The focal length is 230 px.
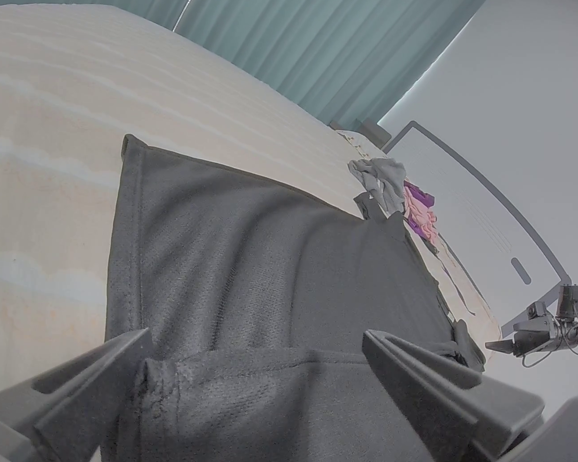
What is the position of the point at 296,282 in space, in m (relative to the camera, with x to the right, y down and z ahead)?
(0.006, 0.039, 0.176)

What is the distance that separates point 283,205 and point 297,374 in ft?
0.52

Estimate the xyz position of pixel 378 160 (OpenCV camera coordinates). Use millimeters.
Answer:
(287, -222, 705)

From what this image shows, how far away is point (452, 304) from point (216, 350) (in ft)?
2.14

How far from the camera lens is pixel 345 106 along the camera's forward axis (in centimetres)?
173.6

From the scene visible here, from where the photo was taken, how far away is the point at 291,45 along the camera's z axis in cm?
126.4

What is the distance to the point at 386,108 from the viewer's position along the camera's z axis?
1.84m

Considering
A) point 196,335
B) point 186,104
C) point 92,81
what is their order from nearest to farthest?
point 196,335 < point 92,81 < point 186,104

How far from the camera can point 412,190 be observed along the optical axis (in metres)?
0.84

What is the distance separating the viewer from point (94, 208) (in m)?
0.10

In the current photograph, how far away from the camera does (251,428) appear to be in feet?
0.28

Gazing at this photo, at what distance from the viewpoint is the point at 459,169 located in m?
1.29

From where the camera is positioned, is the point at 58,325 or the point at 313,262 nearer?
the point at 58,325

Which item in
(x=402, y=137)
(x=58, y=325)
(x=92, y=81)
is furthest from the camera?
(x=402, y=137)

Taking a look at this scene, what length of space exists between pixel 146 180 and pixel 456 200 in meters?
1.60

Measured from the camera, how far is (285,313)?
14.6 centimetres

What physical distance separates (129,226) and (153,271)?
0.104 feet

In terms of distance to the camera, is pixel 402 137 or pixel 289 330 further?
pixel 402 137

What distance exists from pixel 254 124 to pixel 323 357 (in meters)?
0.39

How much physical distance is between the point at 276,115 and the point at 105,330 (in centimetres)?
65.0

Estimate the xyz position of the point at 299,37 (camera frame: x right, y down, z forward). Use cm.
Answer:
(10.6, -125.4, 123.3)

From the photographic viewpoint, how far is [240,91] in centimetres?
54.9

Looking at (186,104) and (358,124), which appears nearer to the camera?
(186,104)
